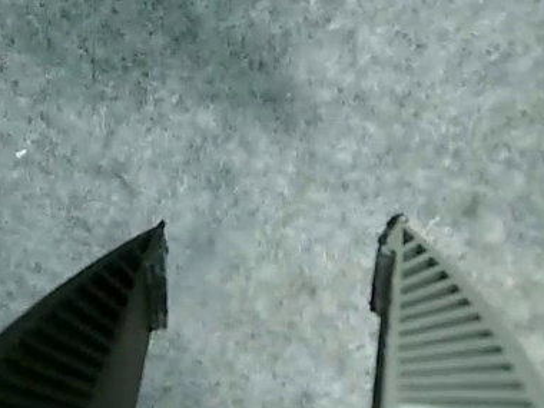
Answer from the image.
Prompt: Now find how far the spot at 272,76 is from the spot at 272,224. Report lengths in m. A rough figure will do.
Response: About 0.04 m.

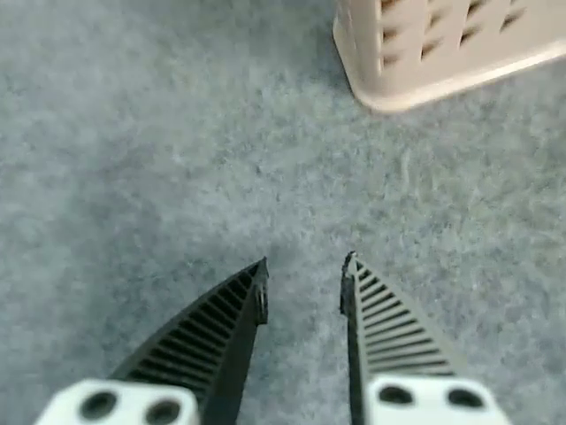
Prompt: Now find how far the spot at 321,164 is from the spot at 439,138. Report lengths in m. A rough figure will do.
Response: About 0.05 m.

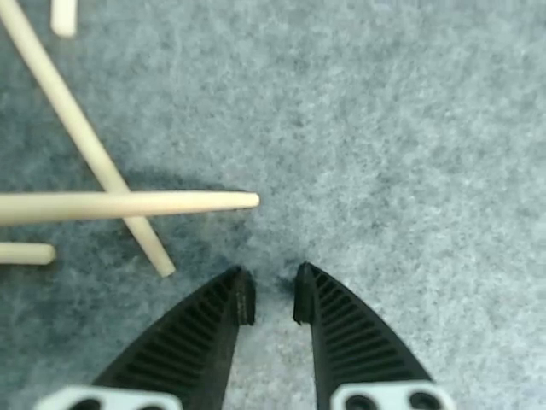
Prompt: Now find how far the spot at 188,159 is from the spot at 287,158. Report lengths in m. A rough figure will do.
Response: About 0.03 m.

